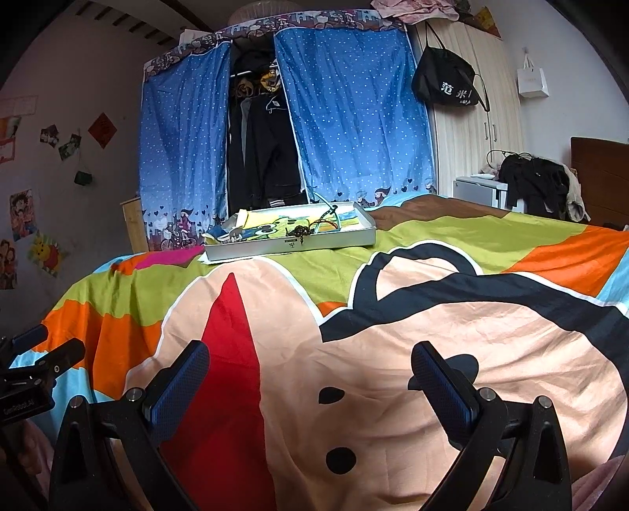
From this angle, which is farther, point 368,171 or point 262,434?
point 368,171

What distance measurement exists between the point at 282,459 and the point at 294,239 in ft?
1.20

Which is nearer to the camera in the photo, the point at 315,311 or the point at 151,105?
the point at 315,311

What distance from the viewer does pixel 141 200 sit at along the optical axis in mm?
1138

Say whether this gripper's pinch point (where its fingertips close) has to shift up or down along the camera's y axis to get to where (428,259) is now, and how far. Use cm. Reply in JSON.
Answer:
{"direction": "up", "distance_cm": 6.4}

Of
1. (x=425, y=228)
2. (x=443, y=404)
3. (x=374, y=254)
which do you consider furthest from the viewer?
(x=425, y=228)

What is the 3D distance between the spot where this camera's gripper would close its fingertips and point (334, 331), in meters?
0.22

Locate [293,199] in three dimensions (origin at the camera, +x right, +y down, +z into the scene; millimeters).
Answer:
(-93, -409, 1293)

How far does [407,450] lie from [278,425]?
0.12 meters

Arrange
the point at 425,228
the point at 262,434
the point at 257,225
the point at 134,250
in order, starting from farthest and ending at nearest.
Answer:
the point at 134,250 → the point at 257,225 → the point at 425,228 → the point at 262,434

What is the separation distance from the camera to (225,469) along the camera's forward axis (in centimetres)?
15.1

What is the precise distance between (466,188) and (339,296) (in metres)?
0.99

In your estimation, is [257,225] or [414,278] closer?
[414,278]

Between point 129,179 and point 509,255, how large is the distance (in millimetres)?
2537

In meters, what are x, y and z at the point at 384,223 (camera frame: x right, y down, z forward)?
(0.175, -0.118, 0.547)

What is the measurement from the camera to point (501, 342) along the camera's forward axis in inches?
9.40

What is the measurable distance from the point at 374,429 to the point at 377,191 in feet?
3.52

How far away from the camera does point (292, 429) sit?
19.1 cm

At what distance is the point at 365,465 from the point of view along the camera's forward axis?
0.465ft

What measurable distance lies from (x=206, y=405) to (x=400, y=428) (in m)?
0.21

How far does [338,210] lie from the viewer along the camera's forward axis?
66.1 centimetres

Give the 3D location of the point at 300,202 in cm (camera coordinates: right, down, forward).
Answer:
(-5.7, -40.1, 131.6)

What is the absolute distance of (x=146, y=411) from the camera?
56mm

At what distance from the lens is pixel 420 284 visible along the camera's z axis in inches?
14.08

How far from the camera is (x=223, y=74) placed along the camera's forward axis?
0.87 m

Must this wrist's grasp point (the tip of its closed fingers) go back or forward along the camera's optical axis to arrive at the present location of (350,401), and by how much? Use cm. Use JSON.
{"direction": "forward", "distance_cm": 8.6}

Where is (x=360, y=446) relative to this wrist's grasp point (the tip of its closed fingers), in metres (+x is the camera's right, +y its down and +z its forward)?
(0.040, 0.105, 0.029)
